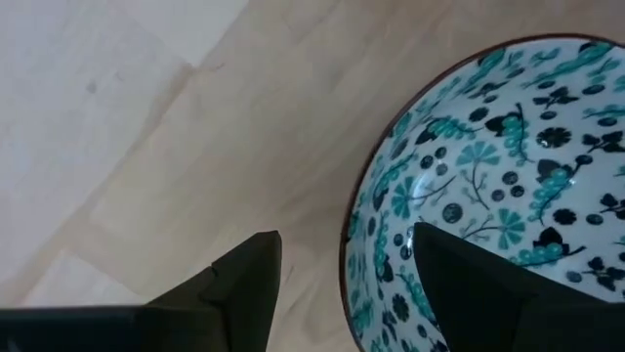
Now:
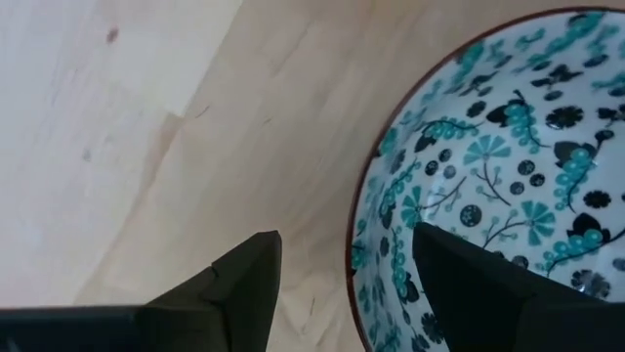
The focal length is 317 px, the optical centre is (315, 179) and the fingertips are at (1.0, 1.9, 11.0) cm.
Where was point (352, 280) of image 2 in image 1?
[345, 247]
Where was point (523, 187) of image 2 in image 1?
[504, 195]
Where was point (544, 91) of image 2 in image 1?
[542, 109]
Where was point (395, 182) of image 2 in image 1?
[392, 168]
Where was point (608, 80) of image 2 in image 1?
[600, 110]
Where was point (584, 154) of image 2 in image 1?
[563, 174]
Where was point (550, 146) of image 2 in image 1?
[535, 161]
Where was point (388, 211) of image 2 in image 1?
[380, 195]
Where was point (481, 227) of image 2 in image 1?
[460, 225]
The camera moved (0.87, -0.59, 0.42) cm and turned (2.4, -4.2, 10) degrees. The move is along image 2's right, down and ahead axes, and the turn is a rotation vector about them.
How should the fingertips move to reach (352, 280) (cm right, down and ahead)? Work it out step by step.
In image 1: (345, 247)
Lens distortion: small
Without the rotation = (345, 247) rotated by (-2.4, 4.2, -10) degrees = (382, 253)
Disparity in x = 382 - 352 = 30 px
Pixels from centre = 382 - 315 = 67 px
Depth = (focal length × move right - pixels from centre × move ahead) / disparity = (317 × 0.87 - 67 × 0.42) / 30 = (275.79 - 28.14) / 30 = 247.65 / 30 = 8.3 cm
Right of the camera = (x - centre x) × depth / focal length = (352 - 315) × 8.3 / 317 = 1.0 cm
Down from the camera = (y - centre y) × depth / focal length = (280 - 179) × 8.3 / 317 = 2.6 cm
Offset = (right, down, depth) - fingertips = (1.0, 2.6, 8.3) - (1.0, 1.9, 11.0) = (0.0, 0.7, -2.7) cm
Between the fingers? maybe
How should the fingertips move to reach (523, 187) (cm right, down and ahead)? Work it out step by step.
In image 1: (504, 195)
Lens distortion: small
Without the rotation = (504, 195) rotated by (-2.4, 4.2, -10) degrees = (538, 173)
Disparity in x = 538 - 523 = 15 px
Pixels from centre = 538 - 315 = 223 px
Depth = (focal length × move right - pixels from centre × move ahead) / disparity = (317 × 0.87 - 223 × 0.42) / 15 = (275.79 - 93.66) / 15 = 182.13 / 15 = 12.1 cm
Right of the camera ≈ 8.1 cm
Down from the camera ≈ 0.3 cm
Offset = (right, down, depth) - fingertips = (8.1, 0.3, 12.1) - (1.0, 1.9, 11.0) = (7.1, -1.6, 1.1) cm
Between the fingers? no
